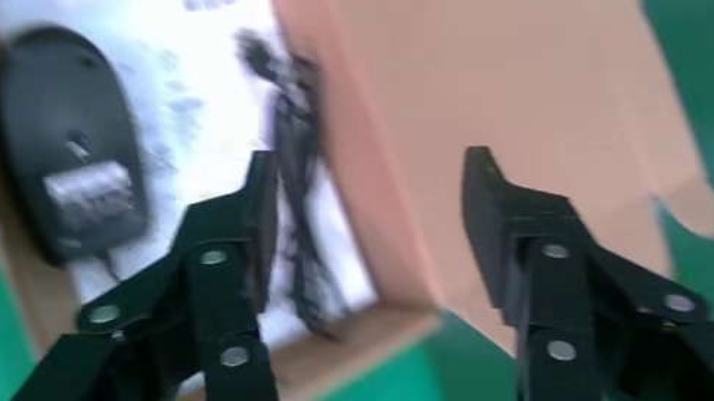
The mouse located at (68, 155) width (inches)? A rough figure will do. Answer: Something like 2 inches.
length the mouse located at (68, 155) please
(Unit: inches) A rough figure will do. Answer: Maybe 4 inches.
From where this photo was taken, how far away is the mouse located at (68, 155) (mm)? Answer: It's roughly 275 millimetres from the lens.
